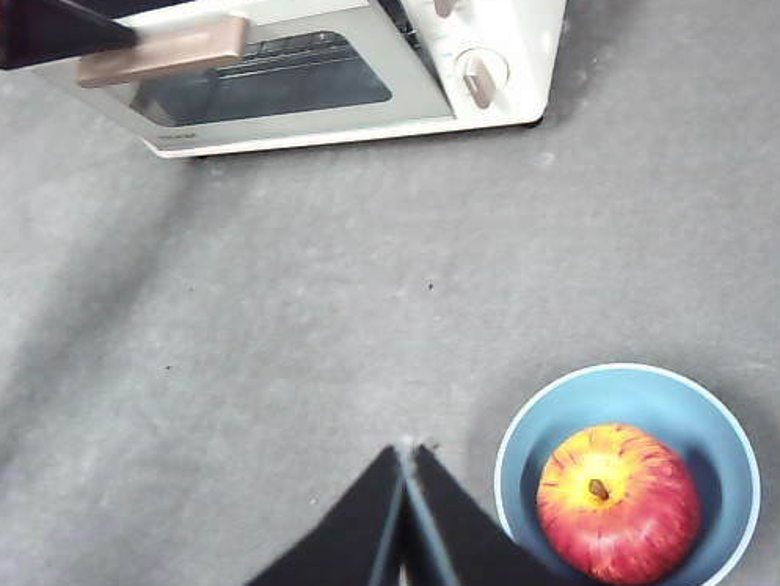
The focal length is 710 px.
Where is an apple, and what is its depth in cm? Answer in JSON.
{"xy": [617, 500], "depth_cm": 32.2}
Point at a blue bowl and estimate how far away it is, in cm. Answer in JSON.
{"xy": [655, 399], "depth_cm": 36.9}
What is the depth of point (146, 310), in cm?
58.9
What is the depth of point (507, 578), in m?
0.084
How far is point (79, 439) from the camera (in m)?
0.544
